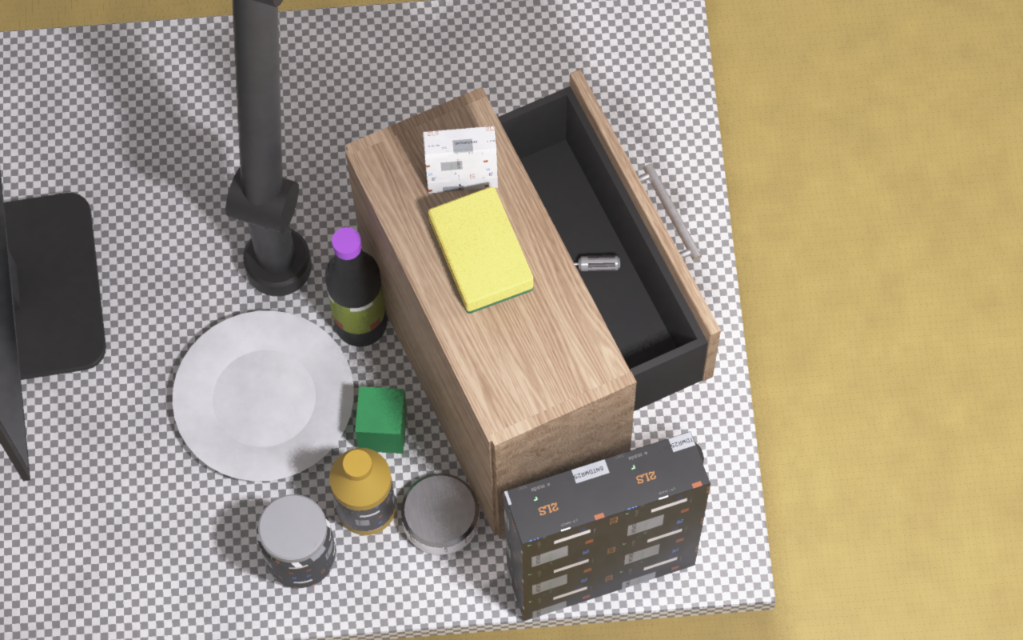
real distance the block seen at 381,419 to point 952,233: 1.15 m
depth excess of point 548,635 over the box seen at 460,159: 0.86 m
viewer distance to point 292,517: 2.71 m
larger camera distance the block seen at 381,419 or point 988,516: Point 988,516
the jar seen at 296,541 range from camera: 2.70 m
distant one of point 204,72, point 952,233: Point 952,233
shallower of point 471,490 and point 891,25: Point 471,490
